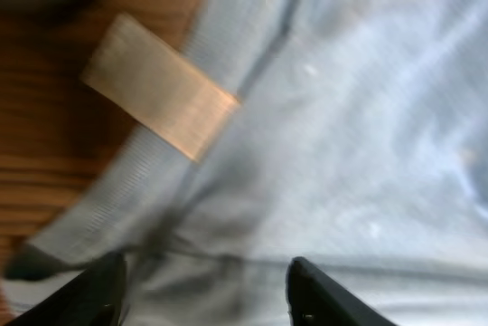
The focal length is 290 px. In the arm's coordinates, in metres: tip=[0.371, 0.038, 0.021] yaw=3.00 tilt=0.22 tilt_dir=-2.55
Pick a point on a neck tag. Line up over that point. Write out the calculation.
Neck tag: pixel (161, 86)
Going straight down, the gripper lands at: (195, 222)
Offset right in the picture: about -0.012 m
Offset up in the picture: about 0.056 m
Picture right, in the arm's axes = (cos(yaw), sin(yaw)) = (cos(3.00), sin(3.00)) = (-0.990, 0.141)
Picture up, in the arm's axes = (-sin(yaw), cos(yaw)) = (-0.141, -0.990)
Move = offset right * picture right + offset up * picture up = -0.012 * (-0.990, 0.141) + 0.056 * (-0.141, -0.990) = (0.004, -0.057) m
New position = tip + move = (0.371, 0.038) + (0.004, -0.057) = (0.375, -0.019) m
Distance to move = sqrt(0.004^2 + (-0.057)^2) = 0.057 m
Lined up already (within 0.02 m)? 0.057 >= 0.02, so no
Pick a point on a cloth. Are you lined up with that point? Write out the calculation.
Cloth: pixel (352, 136)
Going straight down, the gripper lands at: (195, 222)
Offset right in the picture: about 0.067 m
Offset up in the picture: about 0.035 m
Picture right, in the arm's axes = (cos(yaw), sin(yaw)) = (cos(3.00), sin(3.00)) = (-0.990, 0.141)
Picture up, in the arm's axes = (-sin(yaw), cos(yaw)) = (-0.141, -0.990)
Move = offset right * picture right + offset up * picture up = 0.067 * (-0.990, 0.141) + 0.035 * (-0.141, -0.990) = (-0.071, -0.025) m
New position = tip + move = (0.371, 0.038) + (-0.071, -0.025) = (0.300, 0.013) m
Distance to move = sqrt((-0.071)^2 + (-0.025)^2) = 0.075 m
Lined up (within 0.02 m)? 0.075 >= 0.02, so no
